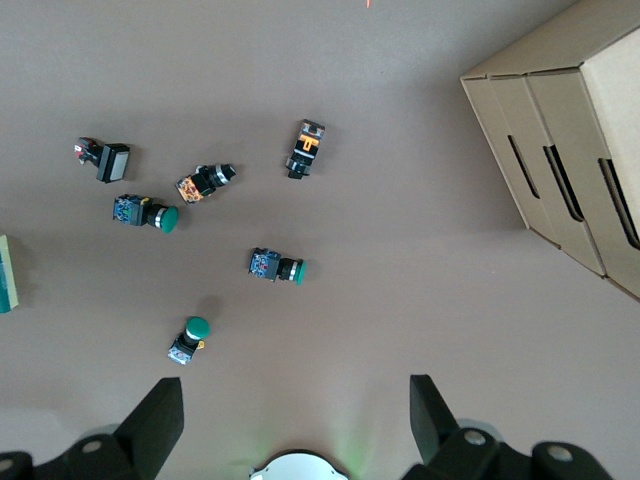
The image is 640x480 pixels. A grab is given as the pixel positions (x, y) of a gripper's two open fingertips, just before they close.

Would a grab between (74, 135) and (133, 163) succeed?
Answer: Yes

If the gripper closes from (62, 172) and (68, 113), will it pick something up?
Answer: No

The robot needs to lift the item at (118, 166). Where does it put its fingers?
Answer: [[103, 186], [111, 128]]

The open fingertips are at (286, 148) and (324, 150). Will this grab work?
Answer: Yes

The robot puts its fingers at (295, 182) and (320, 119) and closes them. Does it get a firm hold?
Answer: Yes

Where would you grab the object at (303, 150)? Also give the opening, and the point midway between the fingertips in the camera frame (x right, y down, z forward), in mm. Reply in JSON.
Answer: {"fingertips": [[287, 144], [322, 157]], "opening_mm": 50, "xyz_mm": [-23, -121, 517]}

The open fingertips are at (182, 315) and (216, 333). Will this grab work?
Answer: Yes

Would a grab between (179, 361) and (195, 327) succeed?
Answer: No

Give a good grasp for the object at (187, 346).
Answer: [[167, 342], [217, 330]]

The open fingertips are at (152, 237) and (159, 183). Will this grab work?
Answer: Yes

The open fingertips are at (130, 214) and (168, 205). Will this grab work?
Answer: No

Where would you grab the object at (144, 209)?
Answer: [[147, 228], [151, 190]]

